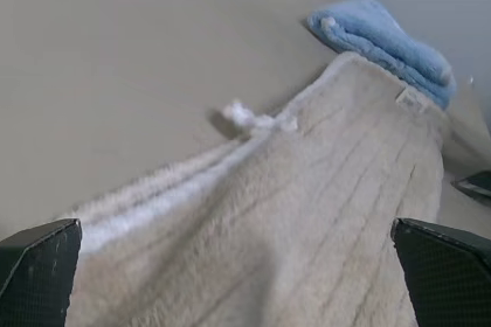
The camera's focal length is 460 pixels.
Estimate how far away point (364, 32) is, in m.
0.457
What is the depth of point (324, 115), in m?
0.300
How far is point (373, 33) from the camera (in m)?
0.456
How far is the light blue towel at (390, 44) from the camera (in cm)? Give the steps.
Physical span: about 14.7 cm
Edge pixels: (324, 8), (453, 79)
Span in the image = sqrt((453 - 324)^2 + (79 - 8)^2) = 147 px
Distance = focal length * physical span / span in the image = 460 * 14.7 / 147 = 46.0 cm
